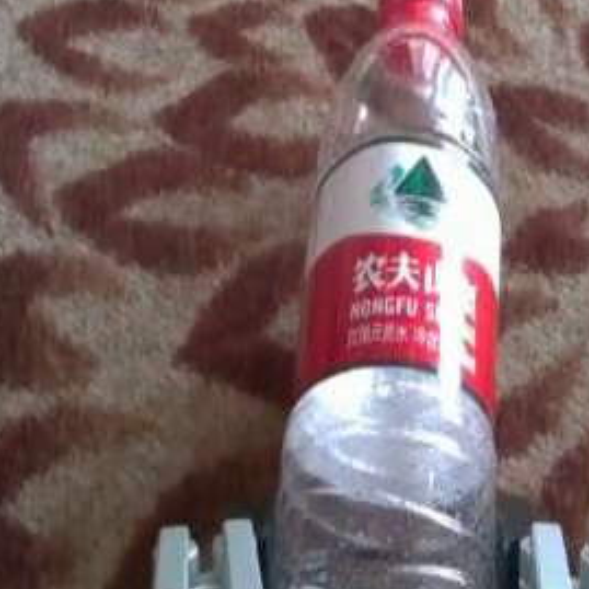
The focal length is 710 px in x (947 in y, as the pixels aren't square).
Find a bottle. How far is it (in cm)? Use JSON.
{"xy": [386, 498], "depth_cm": 16.6}
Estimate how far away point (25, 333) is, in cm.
24.7
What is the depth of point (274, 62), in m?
0.310
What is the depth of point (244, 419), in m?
0.234
